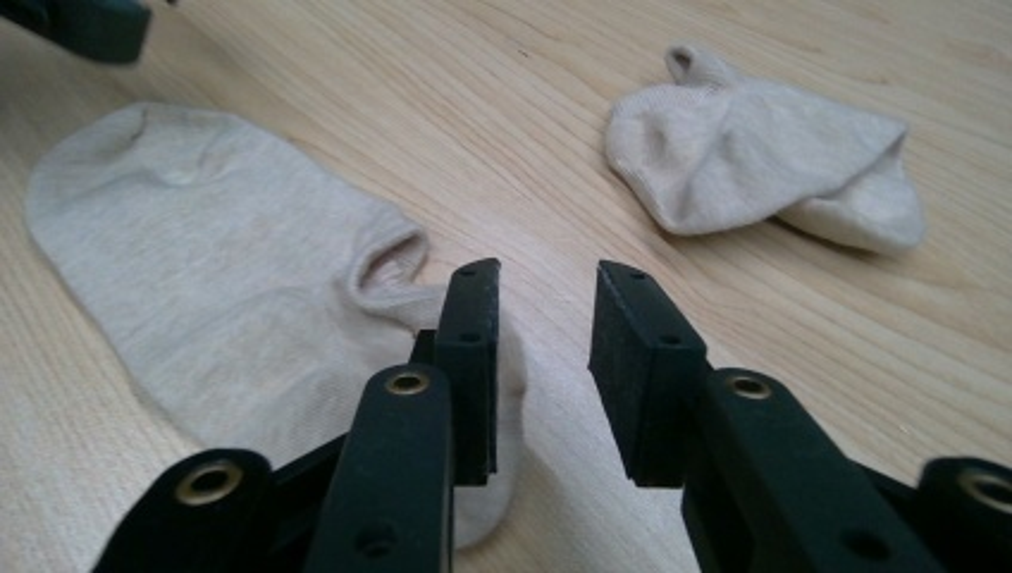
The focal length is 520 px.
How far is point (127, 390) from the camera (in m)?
0.129
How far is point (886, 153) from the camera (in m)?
0.185
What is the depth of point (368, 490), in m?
0.052
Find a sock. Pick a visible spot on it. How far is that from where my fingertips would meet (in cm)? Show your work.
Where the fingertips would meet: at (546, 316), depth: about 11.2 cm
Sock: at (736, 149), depth: about 16.7 cm
Ahead = object depth - fingertip depth = 16.7 - 11.2 = 5.5 cm
Right of the fingertips: about 6.6 cm
Down from the fingertips: about -5.1 cm
Straight-line distance = sqrt(ahead^2 + right^2 + down^2) = sqrt(5.5^2 + 6.6^2 + (-5.1)^2) = 10.0 cm
